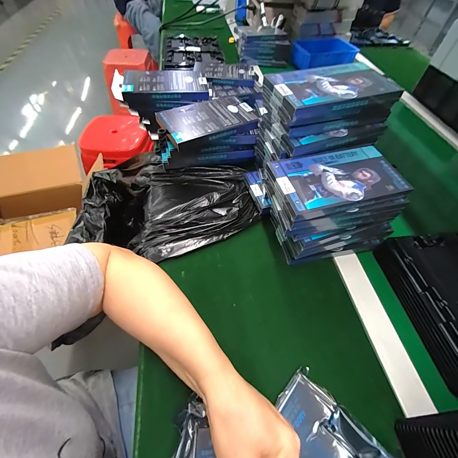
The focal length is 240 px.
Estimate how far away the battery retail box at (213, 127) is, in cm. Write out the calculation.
Edge pixels: (167, 134), (255, 112)
Physical size ≈ 16.4 cm
Apparent size = sqrt((255 - 167)^2 + (134 - 112)^2) = 91 px
Distance from the camera = focal length * physical size / apparent size = 240 * 16.4 / 91 = 43.3 cm
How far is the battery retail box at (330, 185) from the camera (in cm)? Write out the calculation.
Edge pixels: (278, 194), (392, 166)
Physical size ≈ 15.6 cm
Apparent size = sqrt((392 - 278)^2 + (194 - 166)^2) = 117 px
Distance from the camera = focal length * physical size / apparent size = 240 * 15.6 / 117 = 32.0 cm
